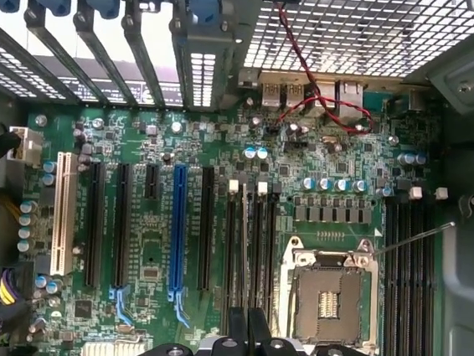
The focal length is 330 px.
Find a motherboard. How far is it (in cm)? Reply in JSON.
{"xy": [167, 219], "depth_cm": 24.8}
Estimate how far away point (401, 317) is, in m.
0.251
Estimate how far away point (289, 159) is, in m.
0.256
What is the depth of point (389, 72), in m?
0.218
